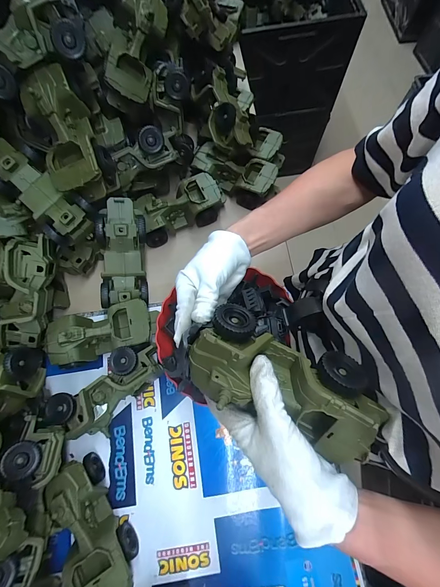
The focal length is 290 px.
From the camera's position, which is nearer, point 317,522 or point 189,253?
point 317,522

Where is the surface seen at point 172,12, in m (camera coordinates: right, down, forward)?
(-0.087, -0.514, 0.523)

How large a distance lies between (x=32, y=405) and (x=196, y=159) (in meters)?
0.525

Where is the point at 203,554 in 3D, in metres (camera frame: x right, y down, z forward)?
(-0.024, 0.394, 0.432)

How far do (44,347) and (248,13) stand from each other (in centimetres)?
138.7

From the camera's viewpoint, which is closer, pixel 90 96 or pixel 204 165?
pixel 90 96

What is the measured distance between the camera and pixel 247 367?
26.7cm

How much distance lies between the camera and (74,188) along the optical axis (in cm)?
43.1

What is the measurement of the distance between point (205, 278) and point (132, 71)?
0.438 metres

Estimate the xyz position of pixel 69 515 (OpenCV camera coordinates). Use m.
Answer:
(-0.203, 0.300, 0.388)

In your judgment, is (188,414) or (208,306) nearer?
(208,306)

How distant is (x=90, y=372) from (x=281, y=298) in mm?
369

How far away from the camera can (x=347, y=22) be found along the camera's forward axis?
2.862 feet

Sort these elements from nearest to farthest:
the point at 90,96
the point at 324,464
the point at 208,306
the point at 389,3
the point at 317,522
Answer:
the point at 317,522
the point at 324,464
the point at 208,306
the point at 90,96
the point at 389,3

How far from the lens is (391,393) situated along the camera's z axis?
24.1 centimetres

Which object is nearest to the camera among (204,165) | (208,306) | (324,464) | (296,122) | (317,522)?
(317,522)

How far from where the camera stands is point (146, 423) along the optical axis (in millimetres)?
492

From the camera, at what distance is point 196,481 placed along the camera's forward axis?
0.464m

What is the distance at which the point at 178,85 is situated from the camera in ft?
1.669

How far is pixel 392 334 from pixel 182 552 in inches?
17.96

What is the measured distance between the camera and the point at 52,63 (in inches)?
15.96

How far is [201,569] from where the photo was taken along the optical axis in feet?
1.394

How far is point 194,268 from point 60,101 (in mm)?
329
